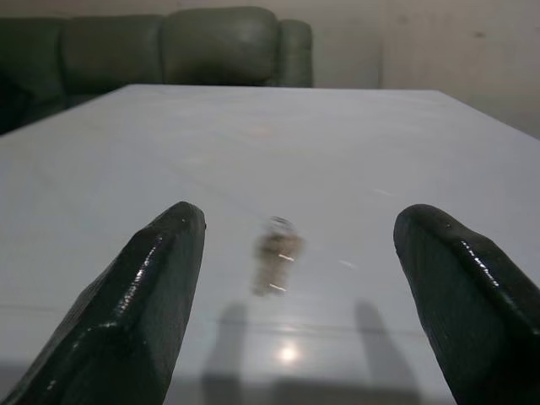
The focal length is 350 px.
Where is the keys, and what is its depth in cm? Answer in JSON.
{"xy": [277, 262], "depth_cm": 24.7}
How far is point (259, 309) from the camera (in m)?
0.211
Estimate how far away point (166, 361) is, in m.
0.071
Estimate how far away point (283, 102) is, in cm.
85.5
